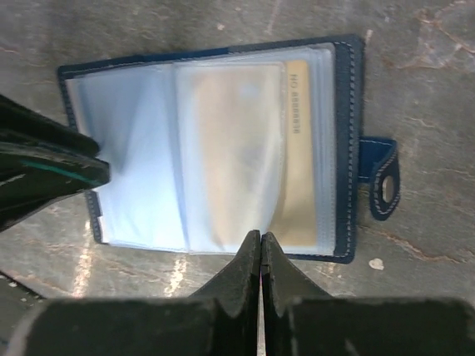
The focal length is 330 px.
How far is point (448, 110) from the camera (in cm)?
13.5
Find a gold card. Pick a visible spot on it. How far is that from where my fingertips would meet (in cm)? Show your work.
Where the fingertips would meet: at (260, 239), depth ≈ 14.9 cm
Gold card: at (293, 226), depth ≈ 16.0 cm
Forward = object depth − fingertip depth = 16.0 − 14.9 = 1.1 cm
Right of the fingertips ≈ 1.6 cm
Down from the fingertips ≈ -0.5 cm
Total distance = √(forward² + right² + down²) = √(1.1² + 1.6² + (-0.5)²) = 2.0 cm
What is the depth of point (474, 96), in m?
0.131
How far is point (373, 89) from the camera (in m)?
0.140
